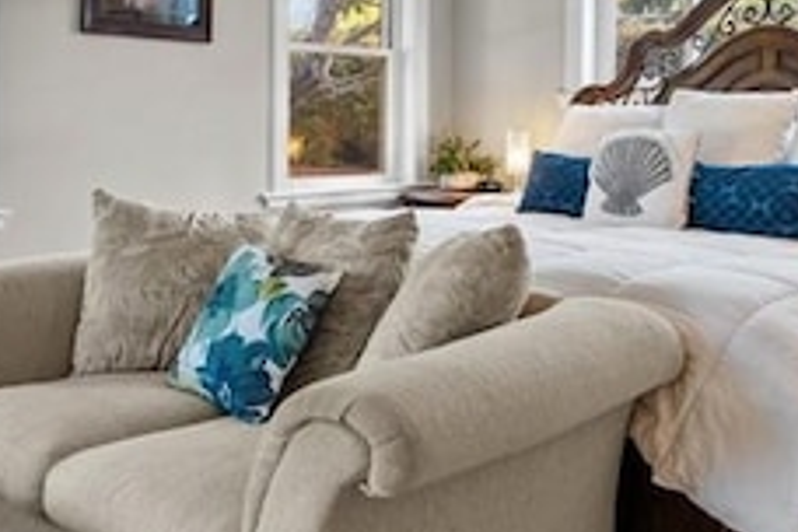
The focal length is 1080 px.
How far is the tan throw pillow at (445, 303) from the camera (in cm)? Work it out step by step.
Edge pixels: (362, 352), (530, 294)
Actual size ~ 37.0 cm
Size in the image = sqrt((530 - 362)**2 + (352 - 294)**2) = 178 px
Distance from the camera = focal length * actual size / size in the image = 1080 * 37.0 / 178 = 224.5 cm
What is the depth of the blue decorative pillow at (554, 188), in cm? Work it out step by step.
Edge pixels: (523, 184), (589, 183)
Actual size ~ 24.9 cm
Size in the image = sqrt((589 - 523)**2 + (184 - 183)**2) = 66 px
Distance from the camera = focal length * actual size / size in the image = 1080 * 24.9 / 66 = 407.5 cm
